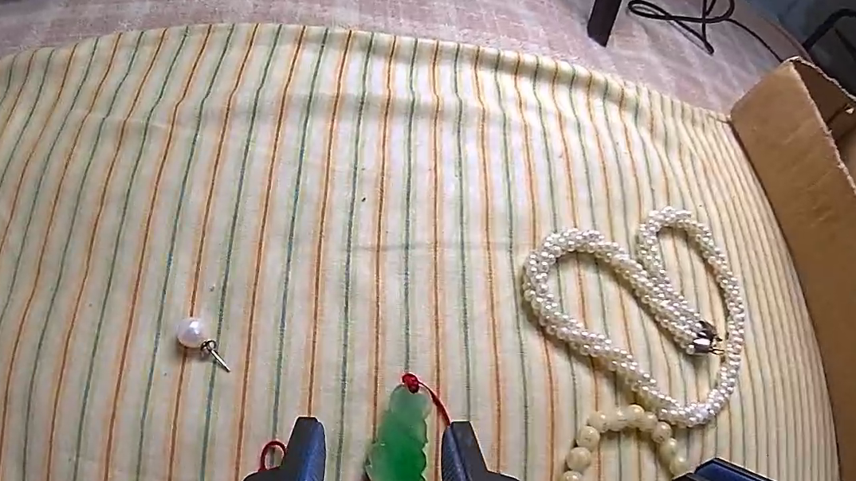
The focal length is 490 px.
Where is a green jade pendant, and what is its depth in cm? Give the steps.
Pixel: (397, 455)
Edge pixels: (374, 439), (425, 445)
Apparent size = sqrt((425 - 374)**2 + (445 - 439)**2) = 51 px
Physical size ~ 1.5 cm
Depth = focal length * physical size / apparent size = 490 * 1.5 / 51 = 14.4 cm
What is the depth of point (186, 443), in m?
0.12
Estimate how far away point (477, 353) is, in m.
0.15
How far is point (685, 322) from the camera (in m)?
0.17
